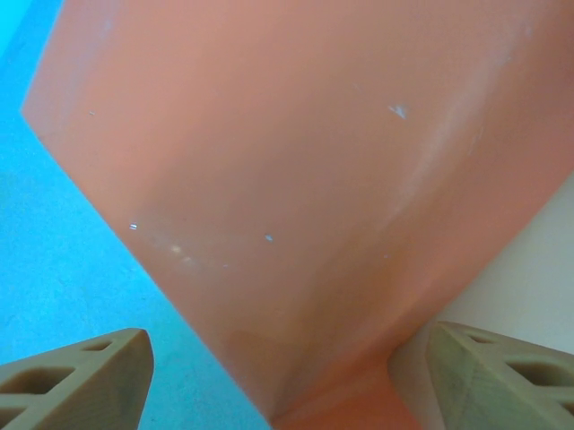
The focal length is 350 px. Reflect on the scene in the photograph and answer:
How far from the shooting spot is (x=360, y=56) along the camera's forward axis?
0.287 ft

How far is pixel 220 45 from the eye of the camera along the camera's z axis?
0.356 feet

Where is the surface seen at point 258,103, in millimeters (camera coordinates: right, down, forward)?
(-7, -31, 100)

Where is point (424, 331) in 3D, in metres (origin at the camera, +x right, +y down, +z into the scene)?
(0.055, 0.046, 0.135)

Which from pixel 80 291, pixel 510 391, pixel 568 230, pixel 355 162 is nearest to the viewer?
pixel 510 391

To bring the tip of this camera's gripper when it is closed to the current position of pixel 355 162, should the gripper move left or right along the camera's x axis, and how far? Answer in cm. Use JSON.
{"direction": "right", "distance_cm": 1.7}

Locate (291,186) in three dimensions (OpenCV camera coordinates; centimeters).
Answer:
(0.2, -0.7, 9.5)

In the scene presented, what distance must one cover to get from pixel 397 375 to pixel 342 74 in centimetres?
11.5

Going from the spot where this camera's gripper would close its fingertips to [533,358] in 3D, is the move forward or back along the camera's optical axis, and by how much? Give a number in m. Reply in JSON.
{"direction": "back", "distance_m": 0.024}

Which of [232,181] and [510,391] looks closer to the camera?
[510,391]

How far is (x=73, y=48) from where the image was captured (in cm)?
15.7

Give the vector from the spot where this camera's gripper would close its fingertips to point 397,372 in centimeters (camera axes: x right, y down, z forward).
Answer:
(4.4, 2.9, 4.4)

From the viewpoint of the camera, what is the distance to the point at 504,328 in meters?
0.124

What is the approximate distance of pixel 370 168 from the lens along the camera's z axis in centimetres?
8.7

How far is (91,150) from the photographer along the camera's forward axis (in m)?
0.142

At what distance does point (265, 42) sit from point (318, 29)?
0.054 ft

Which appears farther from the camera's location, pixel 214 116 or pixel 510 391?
pixel 214 116

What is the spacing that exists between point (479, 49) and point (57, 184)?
1.028 ft

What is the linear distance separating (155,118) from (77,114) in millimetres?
54

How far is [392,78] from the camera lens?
85 mm

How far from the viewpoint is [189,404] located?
188 mm

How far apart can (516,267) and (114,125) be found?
159 millimetres

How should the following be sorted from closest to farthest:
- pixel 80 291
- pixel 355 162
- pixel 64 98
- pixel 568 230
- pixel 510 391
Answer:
pixel 510 391, pixel 355 162, pixel 568 230, pixel 64 98, pixel 80 291

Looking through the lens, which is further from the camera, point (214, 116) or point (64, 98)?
point (64, 98)

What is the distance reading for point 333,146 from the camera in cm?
9.1

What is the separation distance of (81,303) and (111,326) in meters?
0.038

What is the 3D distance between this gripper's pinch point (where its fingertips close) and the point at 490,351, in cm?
4.8
